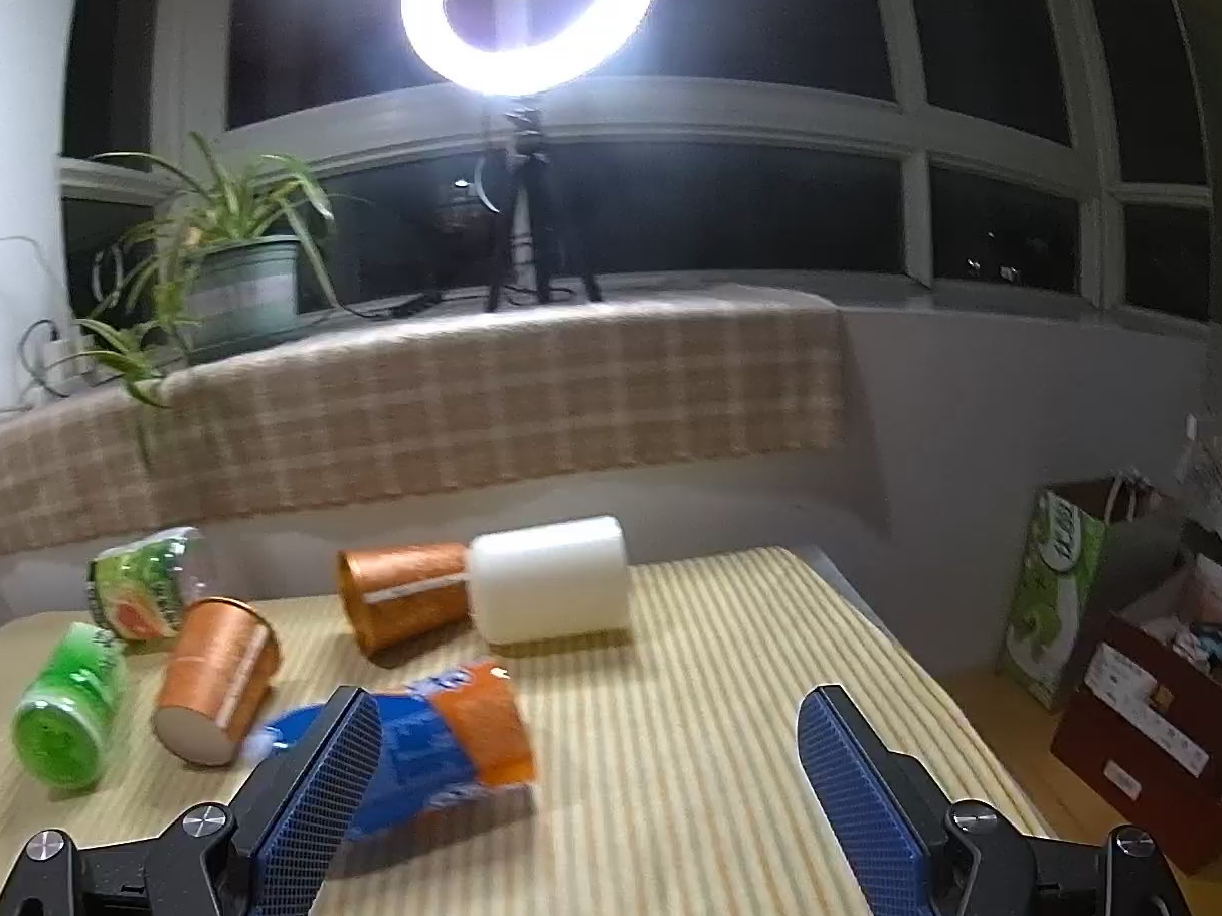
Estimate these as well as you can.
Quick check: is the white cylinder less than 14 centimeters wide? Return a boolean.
true

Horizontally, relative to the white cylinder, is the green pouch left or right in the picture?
left

